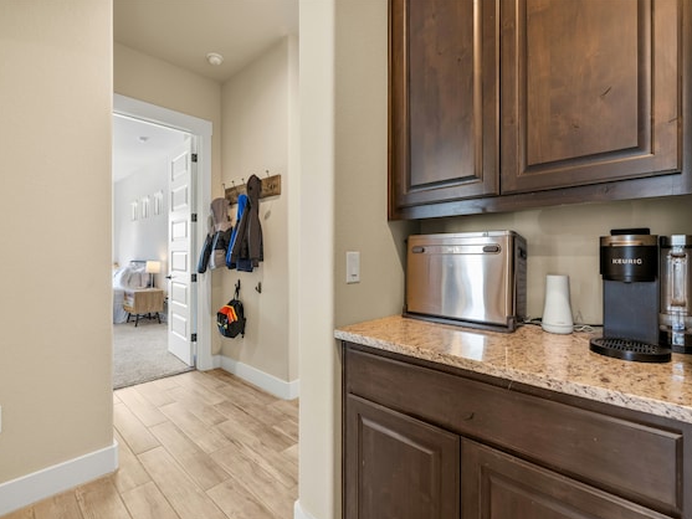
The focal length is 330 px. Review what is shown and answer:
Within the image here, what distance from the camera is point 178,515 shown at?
60.3 inches

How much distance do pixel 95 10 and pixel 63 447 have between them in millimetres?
2301

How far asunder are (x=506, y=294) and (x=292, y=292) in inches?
73.5

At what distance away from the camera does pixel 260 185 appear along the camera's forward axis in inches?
117

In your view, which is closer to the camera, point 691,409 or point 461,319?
point 691,409

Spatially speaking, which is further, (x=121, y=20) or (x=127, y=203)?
(x=127, y=203)

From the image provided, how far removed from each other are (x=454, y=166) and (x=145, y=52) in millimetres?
3131

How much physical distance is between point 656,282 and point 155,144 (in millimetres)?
6327

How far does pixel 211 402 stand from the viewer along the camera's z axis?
2.68 m

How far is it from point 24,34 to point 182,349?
9.74 ft

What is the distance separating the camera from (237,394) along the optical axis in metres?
2.86

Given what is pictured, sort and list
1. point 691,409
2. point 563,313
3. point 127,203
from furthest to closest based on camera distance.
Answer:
point 127,203 → point 563,313 → point 691,409

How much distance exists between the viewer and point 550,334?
3.84 ft

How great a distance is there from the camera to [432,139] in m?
1.30

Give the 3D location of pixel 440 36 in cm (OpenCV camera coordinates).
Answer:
(36, -85, 127)

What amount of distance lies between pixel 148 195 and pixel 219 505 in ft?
21.8

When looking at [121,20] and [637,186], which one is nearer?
[637,186]

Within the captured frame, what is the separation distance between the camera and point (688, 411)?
23.9 inches

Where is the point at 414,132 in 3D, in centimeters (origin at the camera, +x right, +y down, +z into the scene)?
(28, -52, 136)

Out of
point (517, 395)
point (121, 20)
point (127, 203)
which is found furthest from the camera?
point (127, 203)

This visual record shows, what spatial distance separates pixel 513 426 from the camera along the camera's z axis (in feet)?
2.71

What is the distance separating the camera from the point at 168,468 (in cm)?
187

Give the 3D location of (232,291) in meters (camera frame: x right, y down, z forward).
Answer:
(-1.14, 0.32, 3.35)
